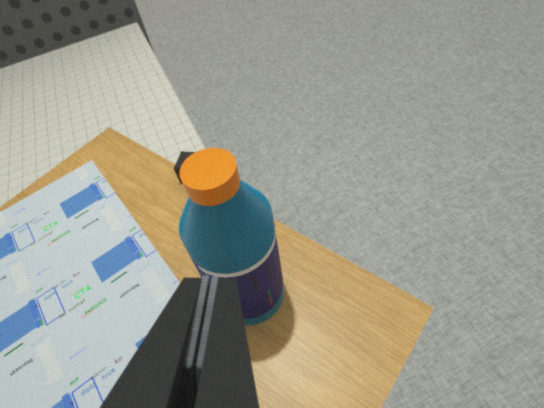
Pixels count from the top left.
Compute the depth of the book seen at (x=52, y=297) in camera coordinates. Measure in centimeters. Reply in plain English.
Looking through the camera, the book seen at (x=52, y=297) is about 27.2cm away.
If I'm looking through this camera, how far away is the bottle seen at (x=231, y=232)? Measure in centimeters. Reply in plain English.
The distance between the lens and the bottle seen at (x=231, y=232) is 19.4cm.
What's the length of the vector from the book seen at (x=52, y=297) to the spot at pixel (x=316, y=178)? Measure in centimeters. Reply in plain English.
Measured in 3D, the distance from the book seen at (x=52, y=297) to the spot at pixel (x=316, y=178) is 105.5cm.
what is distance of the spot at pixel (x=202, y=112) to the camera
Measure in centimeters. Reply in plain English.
Measured from the camera, the spot at pixel (x=202, y=112) is 156.4cm away.
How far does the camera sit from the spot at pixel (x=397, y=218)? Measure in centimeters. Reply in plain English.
The spot at pixel (x=397, y=218) sits 112.8cm from the camera.
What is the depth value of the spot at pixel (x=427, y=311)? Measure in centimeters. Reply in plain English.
The distance from the camera to the spot at pixel (x=427, y=311) comes out to 27.8cm.
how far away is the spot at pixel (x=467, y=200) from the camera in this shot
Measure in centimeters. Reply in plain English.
The depth of the spot at pixel (x=467, y=200) is 114.6cm.
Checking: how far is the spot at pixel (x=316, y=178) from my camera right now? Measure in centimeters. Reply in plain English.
The spot at pixel (x=316, y=178) sits 126.1cm from the camera.
